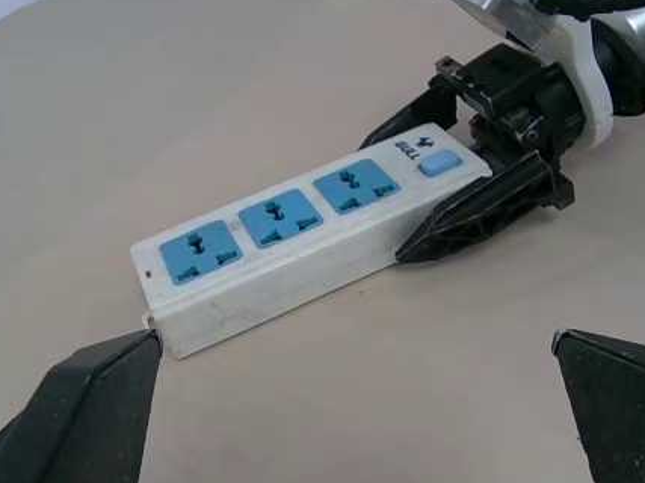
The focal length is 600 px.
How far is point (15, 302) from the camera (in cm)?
32.6
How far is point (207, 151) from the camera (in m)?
0.386
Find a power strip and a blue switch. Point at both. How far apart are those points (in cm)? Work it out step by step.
Power strip: pixel (249, 260), depth ≈ 26.8 cm
Blue switch: pixel (441, 160), depth ≈ 28.8 cm
Difference across the image ≈ 10.3 cm
Depth difference = 28.8 - 26.8 = 2.0 cm
Distance = √(difference across the image² + depth difference²) = √(10.3² + 2.0²) = 10.5 cm
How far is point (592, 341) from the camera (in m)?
0.092
